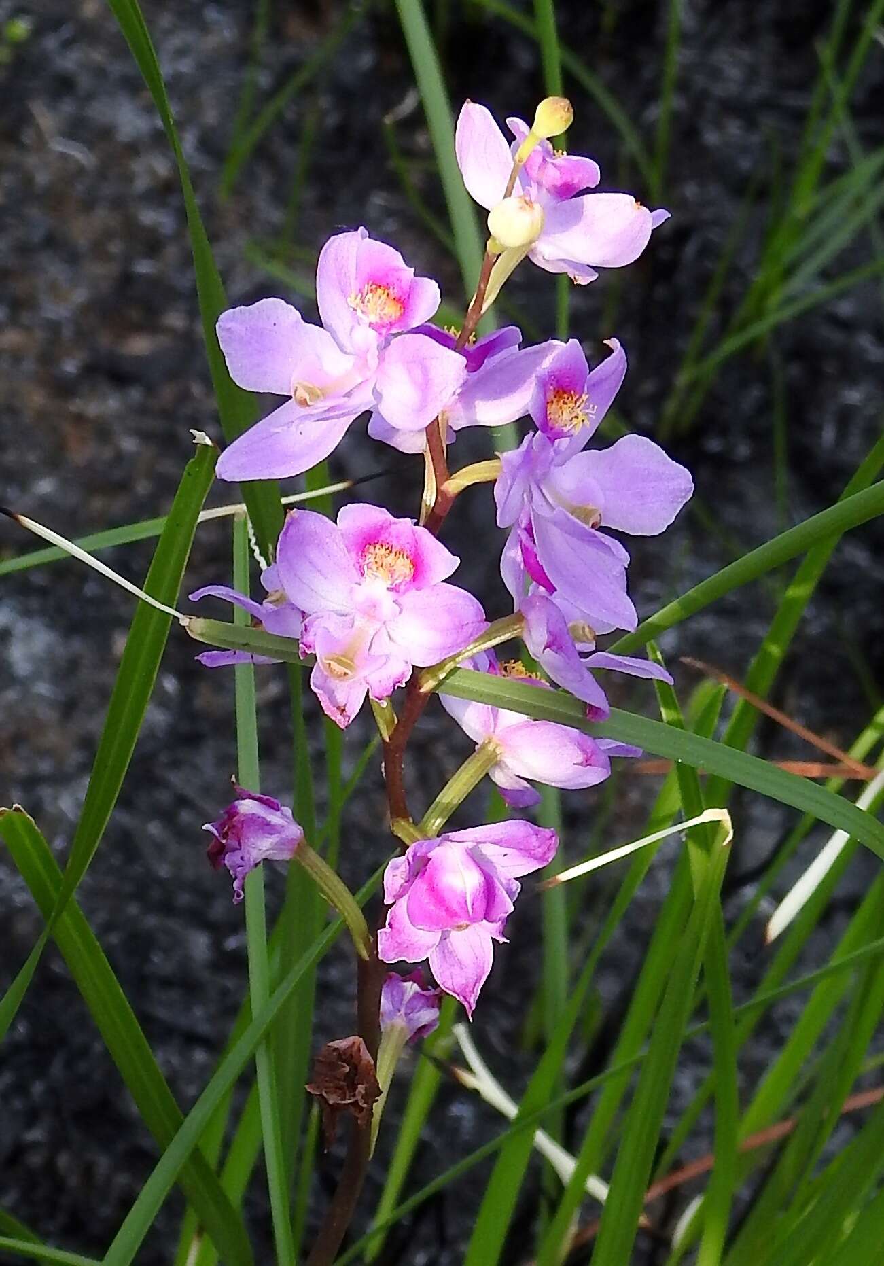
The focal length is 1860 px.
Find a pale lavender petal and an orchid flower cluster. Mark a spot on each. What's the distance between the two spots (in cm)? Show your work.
Pale lavender petal: pixel (285, 443), depth ≈ 19.2 cm
Orchid flower cluster: pixel (404, 561), depth ≈ 18.8 cm
Gap across the image ≈ 1.7 cm
Depth gap = 19.2 - 18.8 = 0.4 cm
Distance = sqrt(gap across the image^2 + depth gap^2) = sqrt(1.7^2 + 0.4^2) = 1.7 cm
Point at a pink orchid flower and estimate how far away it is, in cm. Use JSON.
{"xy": [336, 360], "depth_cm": 19.5}
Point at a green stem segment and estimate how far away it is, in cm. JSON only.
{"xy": [337, 896], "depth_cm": 20.4}
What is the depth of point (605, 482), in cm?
19.8
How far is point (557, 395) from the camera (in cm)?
19.0
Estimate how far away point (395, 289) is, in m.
0.192
